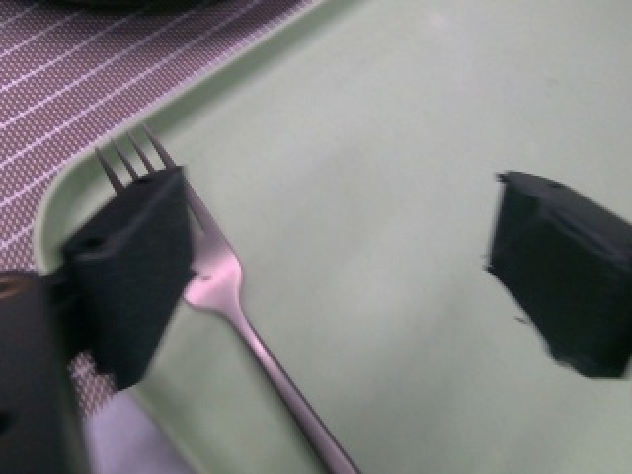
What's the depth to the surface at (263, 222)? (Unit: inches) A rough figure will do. approximately 6 inches
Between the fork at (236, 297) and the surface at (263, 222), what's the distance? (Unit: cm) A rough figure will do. approximately 3 centimetres
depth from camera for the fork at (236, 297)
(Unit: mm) approximately 146 millimetres
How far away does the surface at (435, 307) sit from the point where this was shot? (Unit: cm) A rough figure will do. approximately 16 centimetres
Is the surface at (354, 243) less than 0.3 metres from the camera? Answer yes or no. yes
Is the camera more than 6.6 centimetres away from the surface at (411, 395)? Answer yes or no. yes
